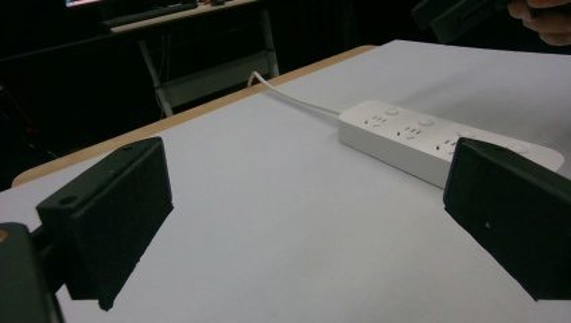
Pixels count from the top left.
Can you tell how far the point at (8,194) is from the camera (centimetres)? 38.4
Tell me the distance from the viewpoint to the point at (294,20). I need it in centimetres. 203.6
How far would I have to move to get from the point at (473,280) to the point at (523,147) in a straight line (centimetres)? 13.4
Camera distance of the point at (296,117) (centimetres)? 43.8
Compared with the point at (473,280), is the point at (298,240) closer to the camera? No.
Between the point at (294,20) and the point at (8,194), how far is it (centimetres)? 199.2
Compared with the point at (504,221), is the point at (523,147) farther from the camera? Yes.
